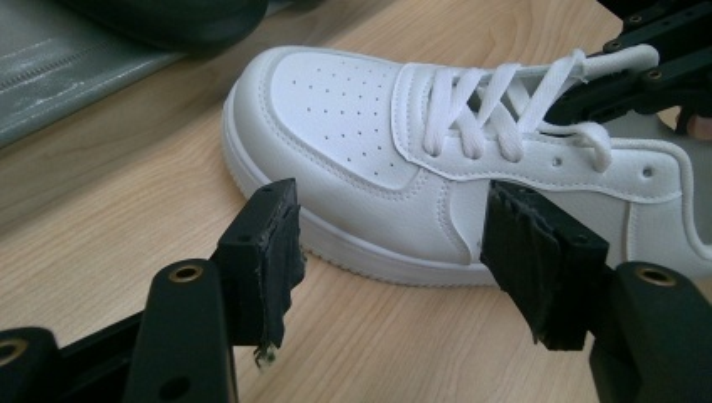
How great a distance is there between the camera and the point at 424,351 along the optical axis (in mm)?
180

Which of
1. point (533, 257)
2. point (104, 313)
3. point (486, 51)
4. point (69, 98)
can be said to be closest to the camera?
point (533, 257)

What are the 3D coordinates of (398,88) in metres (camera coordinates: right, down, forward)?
(0.019, -0.051, 0.165)

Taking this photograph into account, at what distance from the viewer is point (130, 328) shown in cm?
6.6

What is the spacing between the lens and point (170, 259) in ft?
0.54

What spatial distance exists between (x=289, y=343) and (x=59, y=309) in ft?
0.30

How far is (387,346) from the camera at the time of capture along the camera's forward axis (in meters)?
0.18

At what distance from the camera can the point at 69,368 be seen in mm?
61

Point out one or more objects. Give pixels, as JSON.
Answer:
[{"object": "laces", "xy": [632, 57]}, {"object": "white lace-up sneaker", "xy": [361, 126]}]

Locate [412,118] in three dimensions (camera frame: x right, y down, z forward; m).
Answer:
(0.025, -0.037, 0.160)

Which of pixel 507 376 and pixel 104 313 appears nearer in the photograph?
pixel 104 313

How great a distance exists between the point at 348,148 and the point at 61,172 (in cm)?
13.4

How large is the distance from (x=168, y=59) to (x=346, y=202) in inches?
5.41

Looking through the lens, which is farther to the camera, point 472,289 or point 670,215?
point 472,289

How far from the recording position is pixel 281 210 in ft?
0.29

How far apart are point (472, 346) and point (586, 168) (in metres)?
0.10

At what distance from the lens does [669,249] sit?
6.37 inches

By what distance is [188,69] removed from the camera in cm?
21.3
